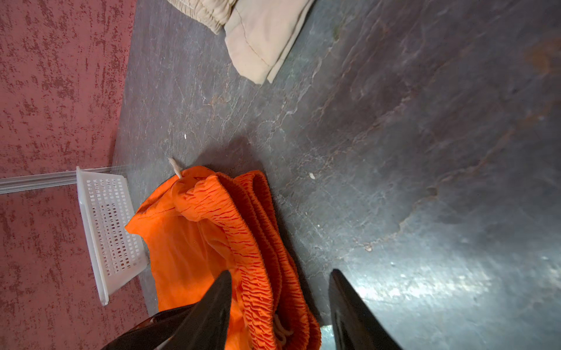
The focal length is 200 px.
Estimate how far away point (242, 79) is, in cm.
20.5
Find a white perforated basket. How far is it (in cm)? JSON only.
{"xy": [117, 255], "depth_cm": 51.5}
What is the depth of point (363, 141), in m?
0.134
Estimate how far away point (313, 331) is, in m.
0.167
